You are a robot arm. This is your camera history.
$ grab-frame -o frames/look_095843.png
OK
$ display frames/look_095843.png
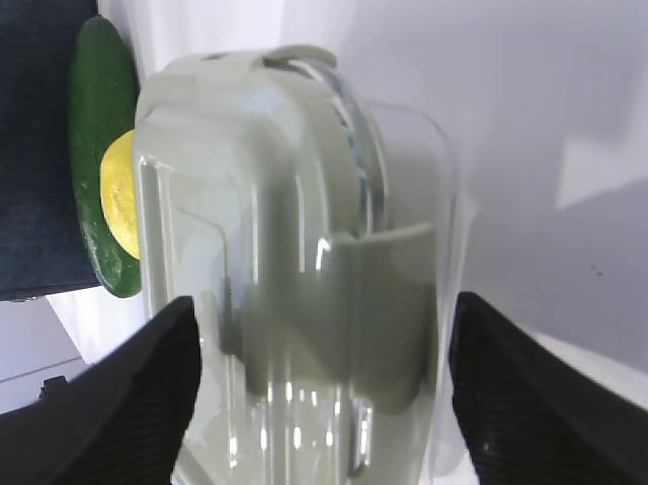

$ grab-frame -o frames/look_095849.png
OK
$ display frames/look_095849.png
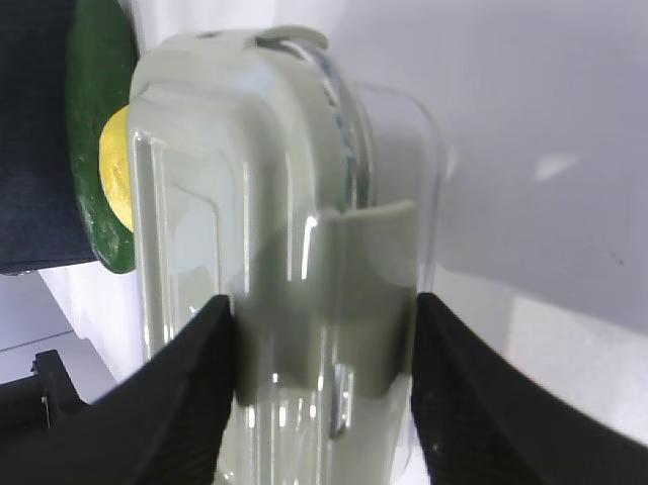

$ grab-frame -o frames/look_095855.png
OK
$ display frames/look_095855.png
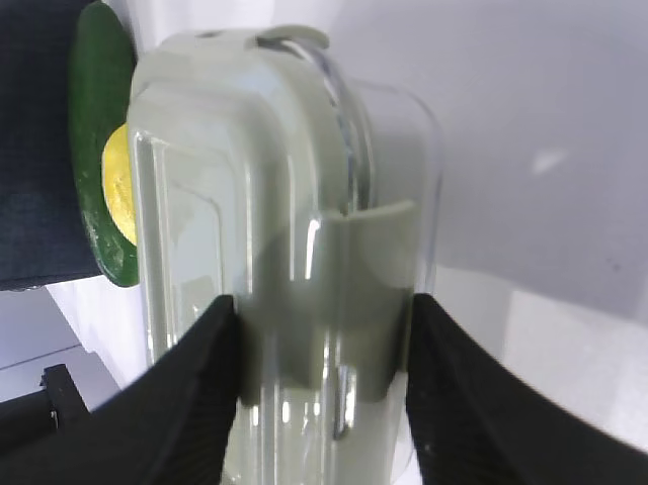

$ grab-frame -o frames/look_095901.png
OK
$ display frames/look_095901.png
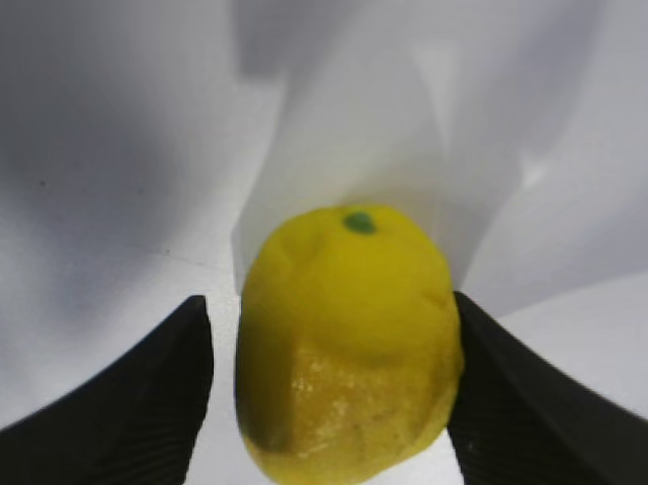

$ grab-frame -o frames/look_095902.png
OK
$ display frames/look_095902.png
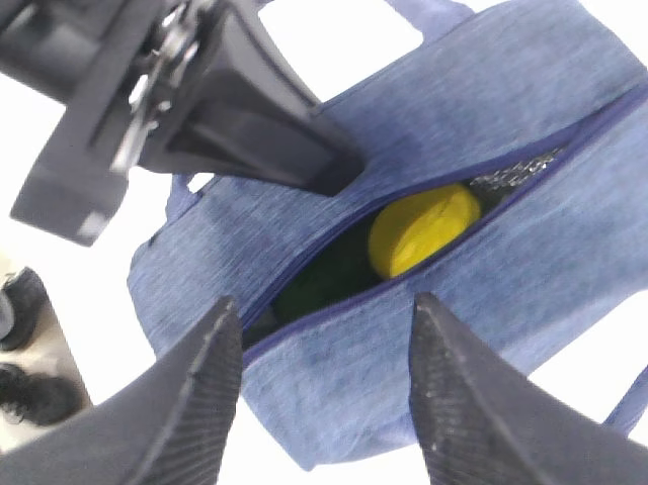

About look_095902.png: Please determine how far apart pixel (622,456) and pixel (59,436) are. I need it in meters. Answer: around 0.071 m
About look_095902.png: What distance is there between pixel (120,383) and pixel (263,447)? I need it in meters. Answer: around 0.121 m
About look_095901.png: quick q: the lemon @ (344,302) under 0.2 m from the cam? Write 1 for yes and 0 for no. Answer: 1
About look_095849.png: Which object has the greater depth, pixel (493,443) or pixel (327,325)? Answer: pixel (327,325)
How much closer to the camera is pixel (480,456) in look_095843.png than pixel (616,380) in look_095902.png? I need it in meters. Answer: 0.170 m
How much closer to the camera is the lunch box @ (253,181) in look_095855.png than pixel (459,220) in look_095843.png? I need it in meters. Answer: 0.041 m
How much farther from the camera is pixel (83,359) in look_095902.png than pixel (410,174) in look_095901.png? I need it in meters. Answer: 0.265 m
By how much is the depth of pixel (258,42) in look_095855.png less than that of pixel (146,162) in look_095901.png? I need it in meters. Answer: 0.023 m
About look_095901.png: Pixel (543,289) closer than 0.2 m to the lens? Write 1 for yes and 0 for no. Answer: 1
